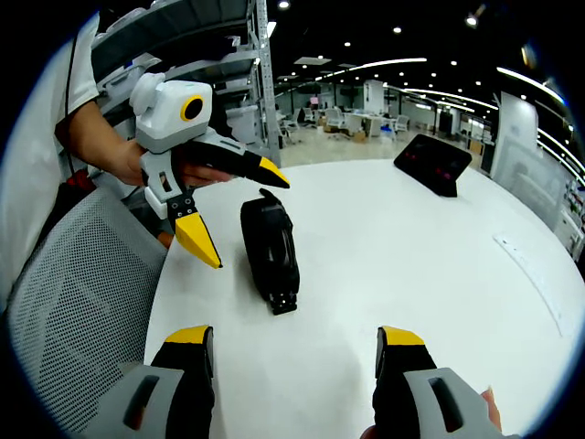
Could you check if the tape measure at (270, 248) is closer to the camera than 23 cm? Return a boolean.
True
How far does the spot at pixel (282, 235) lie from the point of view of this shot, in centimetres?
17.9 cm.
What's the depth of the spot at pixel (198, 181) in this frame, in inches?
8.5 in.
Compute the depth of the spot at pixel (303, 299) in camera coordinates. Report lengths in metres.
0.194 m.
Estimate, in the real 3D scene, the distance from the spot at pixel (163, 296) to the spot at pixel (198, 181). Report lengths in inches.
6.2 in.
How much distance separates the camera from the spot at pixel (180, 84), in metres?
0.115 m.
